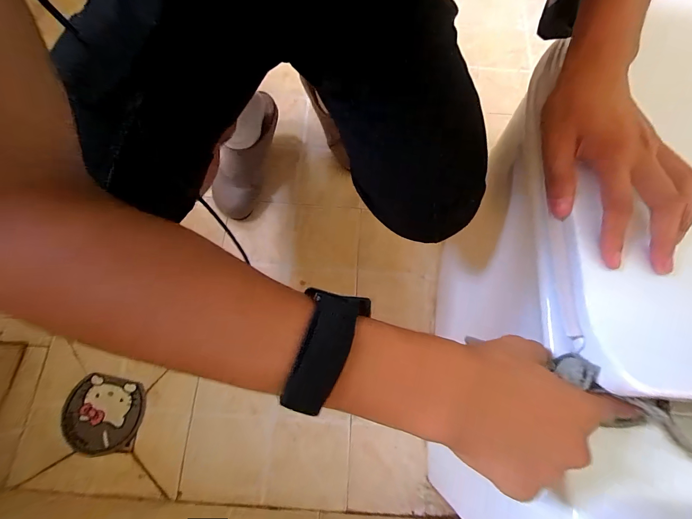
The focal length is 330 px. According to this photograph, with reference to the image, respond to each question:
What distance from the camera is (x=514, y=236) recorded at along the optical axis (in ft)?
1.229

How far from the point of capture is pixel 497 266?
41.4 centimetres

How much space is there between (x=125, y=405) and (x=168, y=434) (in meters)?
0.111

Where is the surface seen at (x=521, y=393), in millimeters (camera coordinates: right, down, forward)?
(112, 85, 212)

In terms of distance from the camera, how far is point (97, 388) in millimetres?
649

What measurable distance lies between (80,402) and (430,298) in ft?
2.386

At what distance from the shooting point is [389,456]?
64.0 centimetres

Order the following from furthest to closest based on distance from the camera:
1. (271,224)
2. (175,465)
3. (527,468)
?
(271,224)
(175,465)
(527,468)

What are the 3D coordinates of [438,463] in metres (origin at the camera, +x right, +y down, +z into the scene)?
(0.156, 0.343, 0.558)

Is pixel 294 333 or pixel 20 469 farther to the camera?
pixel 20 469

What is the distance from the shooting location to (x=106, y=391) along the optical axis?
64.9 centimetres

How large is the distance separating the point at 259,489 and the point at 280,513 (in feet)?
0.174

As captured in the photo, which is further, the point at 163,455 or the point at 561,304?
the point at 163,455

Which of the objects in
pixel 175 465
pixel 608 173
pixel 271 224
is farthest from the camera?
pixel 271 224

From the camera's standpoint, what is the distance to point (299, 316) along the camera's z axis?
6.80 inches

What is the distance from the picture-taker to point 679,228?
258mm

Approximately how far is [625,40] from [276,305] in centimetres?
35.6

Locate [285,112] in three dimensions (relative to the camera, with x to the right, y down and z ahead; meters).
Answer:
(-0.157, -0.382, 0.861)

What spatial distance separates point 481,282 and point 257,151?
0.538 metres

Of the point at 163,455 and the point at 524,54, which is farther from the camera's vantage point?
the point at 524,54

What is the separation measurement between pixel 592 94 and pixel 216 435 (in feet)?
2.414

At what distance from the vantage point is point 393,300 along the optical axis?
2.386ft

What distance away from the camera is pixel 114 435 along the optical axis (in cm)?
63.0
